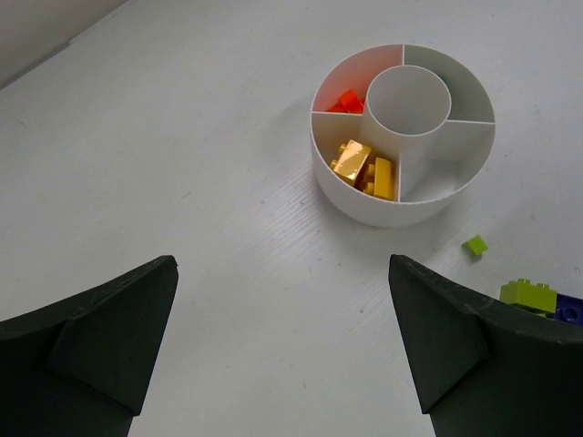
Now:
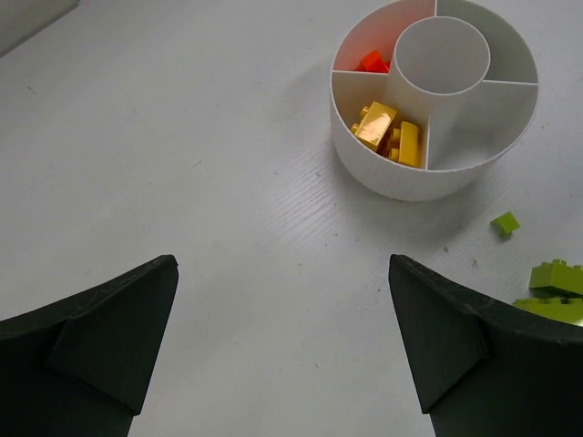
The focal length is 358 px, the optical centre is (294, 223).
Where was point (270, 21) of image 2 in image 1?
[253, 59]
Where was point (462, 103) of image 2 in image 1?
[428, 142]
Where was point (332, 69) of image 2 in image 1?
[312, 110]
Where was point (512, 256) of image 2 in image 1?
[482, 275]
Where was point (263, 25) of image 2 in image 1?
[247, 63]
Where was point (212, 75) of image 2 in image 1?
[200, 110]
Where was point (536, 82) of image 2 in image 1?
[493, 121]
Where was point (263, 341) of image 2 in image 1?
[253, 364]
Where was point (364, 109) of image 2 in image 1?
[342, 146]
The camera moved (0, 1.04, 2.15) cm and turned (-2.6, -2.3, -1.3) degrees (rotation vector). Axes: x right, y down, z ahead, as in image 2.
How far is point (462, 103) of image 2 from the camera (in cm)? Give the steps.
In image 1: (428, 142)
Lens distortion: small
Corrected for the turn = (428, 142) rotated by (2.6, 2.3, 1.3) degrees = (448, 127)
Shift in y = 127 - 103 = 24 px
Pixels from centre = 127 - 223 = -96 px
Depth = (focal length * move down - pixels from centre * move ahead) / shift = (358 * 1.04 - (-96) * 2.15) / 24 = (372.32 - (-206.4)) / 24 = 578.72 / 24 = 24.1 cm
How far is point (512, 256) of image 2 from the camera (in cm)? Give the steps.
In image 1: (482, 275)
Lens distortion: small
Corrected for the turn = (482, 275) rotated by (2.6, 2.3, 1.3) degrees = (498, 264)
Shift in x = 498 - 512 = -14 px
Pixels from centre = 498 - 294 = 204 px
Depth = (focal length * move right - pixels from centre * move ahead) / shift = (358 * 0 - 204 * 2.15) / (-14) = (0 - 438.6) / (-14) = -438.6 / (-14) = 31.3 cm
